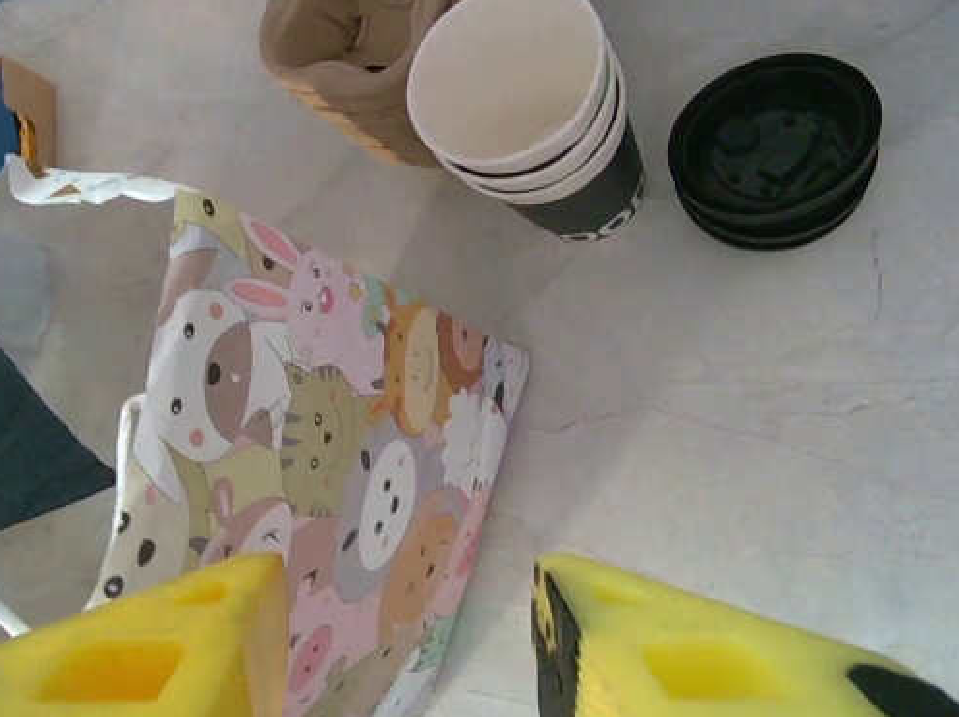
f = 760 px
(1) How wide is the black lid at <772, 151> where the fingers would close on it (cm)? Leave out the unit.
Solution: 9.0
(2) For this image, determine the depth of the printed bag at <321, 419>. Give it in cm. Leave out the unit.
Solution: 25.3
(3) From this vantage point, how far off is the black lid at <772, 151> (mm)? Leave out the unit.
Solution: 360
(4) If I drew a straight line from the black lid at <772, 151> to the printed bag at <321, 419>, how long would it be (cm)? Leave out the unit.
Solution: 25.7
